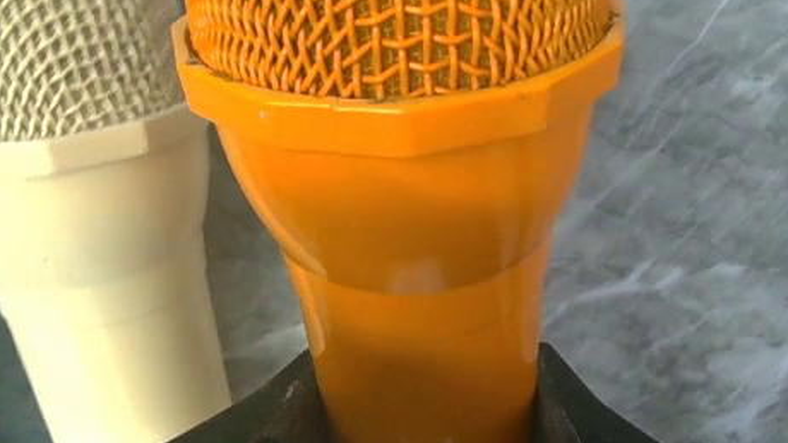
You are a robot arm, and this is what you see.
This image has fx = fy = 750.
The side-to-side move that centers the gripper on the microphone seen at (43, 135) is 5.2 centimeters to the left.
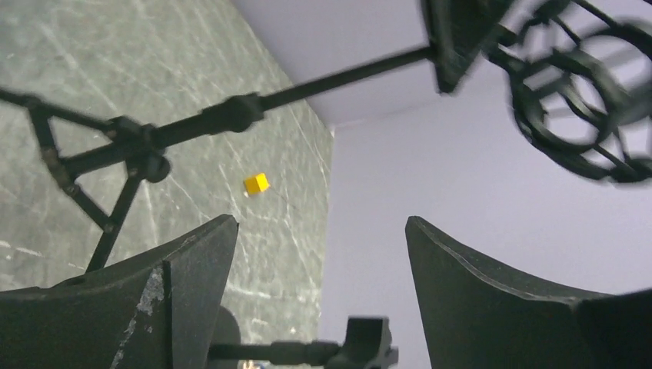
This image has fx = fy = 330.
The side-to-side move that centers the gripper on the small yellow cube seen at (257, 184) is 11.5 centimeters to the left.
